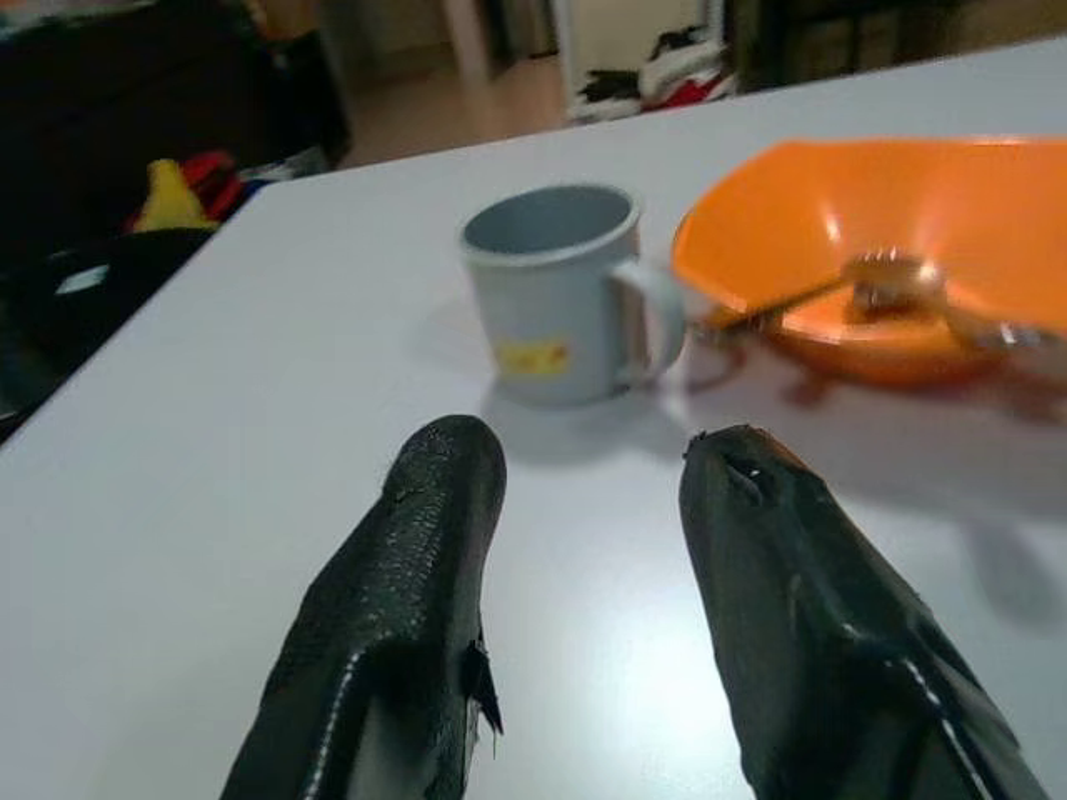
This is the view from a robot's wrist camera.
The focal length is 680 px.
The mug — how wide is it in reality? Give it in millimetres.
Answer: ~81mm
